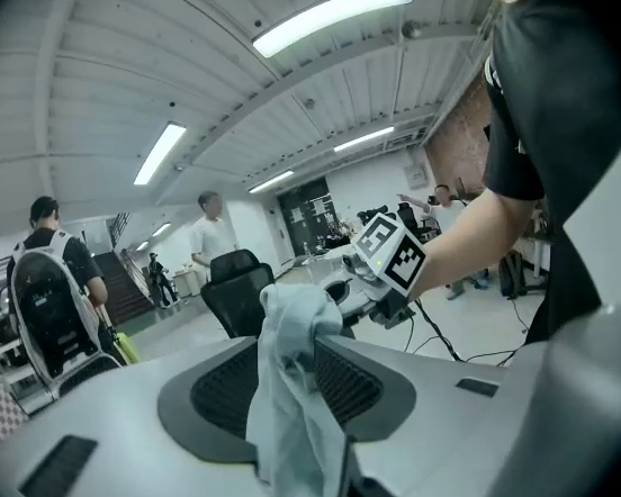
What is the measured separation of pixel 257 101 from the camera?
158.5cm

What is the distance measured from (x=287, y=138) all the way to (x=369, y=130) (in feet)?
5.42

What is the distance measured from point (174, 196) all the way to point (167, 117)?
7.291 ft

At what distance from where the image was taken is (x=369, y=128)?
9.744 feet

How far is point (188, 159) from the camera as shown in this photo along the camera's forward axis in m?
2.08

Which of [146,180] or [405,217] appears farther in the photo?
[405,217]

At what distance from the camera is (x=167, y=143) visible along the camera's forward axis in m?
1.21

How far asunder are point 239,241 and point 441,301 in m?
3.81

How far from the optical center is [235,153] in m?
2.64

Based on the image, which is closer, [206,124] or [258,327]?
[258,327]

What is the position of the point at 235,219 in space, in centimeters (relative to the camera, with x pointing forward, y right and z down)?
(369.5, -173.9, -68.6)

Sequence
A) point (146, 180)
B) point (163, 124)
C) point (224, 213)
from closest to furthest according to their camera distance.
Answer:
1. point (163, 124)
2. point (146, 180)
3. point (224, 213)

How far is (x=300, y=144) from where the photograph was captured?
3193mm

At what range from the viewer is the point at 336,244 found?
2713mm

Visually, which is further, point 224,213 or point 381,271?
point 224,213

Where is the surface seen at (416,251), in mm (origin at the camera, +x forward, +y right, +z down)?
(193, 131, 3)

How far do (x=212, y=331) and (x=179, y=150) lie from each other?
115.30 inches

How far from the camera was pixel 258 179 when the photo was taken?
393.0cm

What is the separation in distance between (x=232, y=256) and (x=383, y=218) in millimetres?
1065

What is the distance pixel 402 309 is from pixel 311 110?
2.97 metres

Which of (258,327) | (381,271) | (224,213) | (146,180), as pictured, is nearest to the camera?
(381,271)

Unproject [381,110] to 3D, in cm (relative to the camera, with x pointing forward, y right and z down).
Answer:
(259.0, 139.1, -255.8)

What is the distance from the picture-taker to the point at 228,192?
363.8cm
